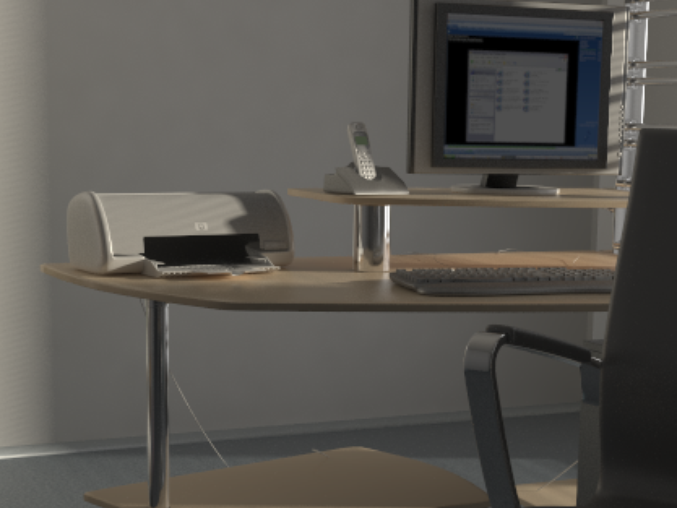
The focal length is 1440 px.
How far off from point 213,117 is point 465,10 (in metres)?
1.63

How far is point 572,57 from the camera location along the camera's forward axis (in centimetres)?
320

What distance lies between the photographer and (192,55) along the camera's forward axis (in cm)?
455

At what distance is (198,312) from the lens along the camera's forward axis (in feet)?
15.2

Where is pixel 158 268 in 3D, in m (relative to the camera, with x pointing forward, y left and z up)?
(2.90, 0.36, -0.03)

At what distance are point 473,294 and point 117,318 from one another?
6.96 ft

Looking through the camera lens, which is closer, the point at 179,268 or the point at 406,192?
the point at 179,268

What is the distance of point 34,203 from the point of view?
14.4 ft

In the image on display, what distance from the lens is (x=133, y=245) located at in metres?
2.87

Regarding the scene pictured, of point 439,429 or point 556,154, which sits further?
point 439,429

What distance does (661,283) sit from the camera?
2097 millimetres

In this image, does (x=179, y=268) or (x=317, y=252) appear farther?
(x=317, y=252)

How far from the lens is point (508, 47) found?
315cm

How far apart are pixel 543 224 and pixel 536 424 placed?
2.33 feet

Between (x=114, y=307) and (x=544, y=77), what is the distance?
185cm

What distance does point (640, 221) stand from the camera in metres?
2.15

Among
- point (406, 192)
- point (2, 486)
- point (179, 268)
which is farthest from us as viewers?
point (2, 486)

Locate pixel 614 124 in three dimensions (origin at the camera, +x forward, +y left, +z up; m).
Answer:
(3.26, -0.62, 0.29)

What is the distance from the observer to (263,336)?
4.73 metres

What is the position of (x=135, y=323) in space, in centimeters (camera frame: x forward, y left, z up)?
(456, 64, -22)

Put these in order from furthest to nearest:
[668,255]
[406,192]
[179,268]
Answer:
[406,192], [179,268], [668,255]

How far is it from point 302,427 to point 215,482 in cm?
176

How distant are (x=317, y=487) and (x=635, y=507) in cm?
105
